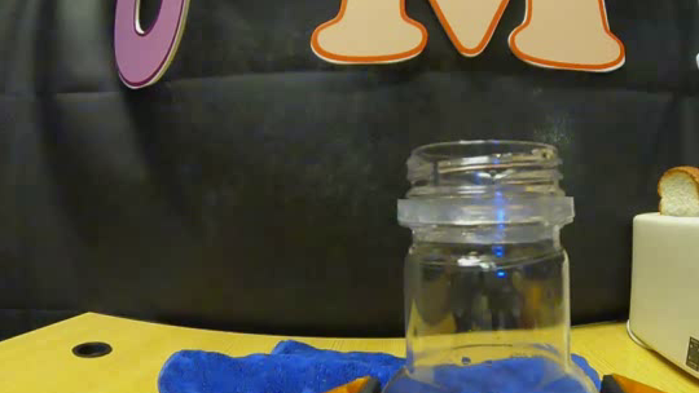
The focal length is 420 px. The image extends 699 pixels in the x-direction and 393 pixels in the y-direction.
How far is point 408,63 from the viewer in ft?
1.337

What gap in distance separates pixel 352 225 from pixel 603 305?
311 mm

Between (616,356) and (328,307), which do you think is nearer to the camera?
(616,356)

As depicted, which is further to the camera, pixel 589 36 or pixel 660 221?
pixel 589 36

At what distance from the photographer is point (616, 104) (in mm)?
376

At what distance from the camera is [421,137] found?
41.0 centimetres

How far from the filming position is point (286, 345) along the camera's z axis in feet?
1.319

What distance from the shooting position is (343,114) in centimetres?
42.1

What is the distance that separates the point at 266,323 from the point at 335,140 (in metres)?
0.263

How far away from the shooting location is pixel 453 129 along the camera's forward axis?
404 mm

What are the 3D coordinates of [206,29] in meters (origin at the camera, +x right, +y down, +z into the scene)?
(-0.187, -0.217, 0.441)

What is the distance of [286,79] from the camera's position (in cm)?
42.8

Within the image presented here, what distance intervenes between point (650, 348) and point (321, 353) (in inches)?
13.28

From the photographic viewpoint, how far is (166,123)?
456mm

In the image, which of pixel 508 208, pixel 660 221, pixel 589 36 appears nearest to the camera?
pixel 508 208

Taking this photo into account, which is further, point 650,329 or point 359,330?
point 359,330

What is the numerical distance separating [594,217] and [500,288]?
1.241 feet

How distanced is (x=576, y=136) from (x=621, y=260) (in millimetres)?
173

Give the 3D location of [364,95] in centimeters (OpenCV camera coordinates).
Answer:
(1.1, -11.8, 41.7)

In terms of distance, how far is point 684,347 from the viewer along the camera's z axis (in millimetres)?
244

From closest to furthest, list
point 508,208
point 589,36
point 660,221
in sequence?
point 508,208 < point 660,221 < point 589,36

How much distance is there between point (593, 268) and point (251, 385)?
0.378m

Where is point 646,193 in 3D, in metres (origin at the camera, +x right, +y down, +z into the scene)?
(0.328, -0.005, 0.374)
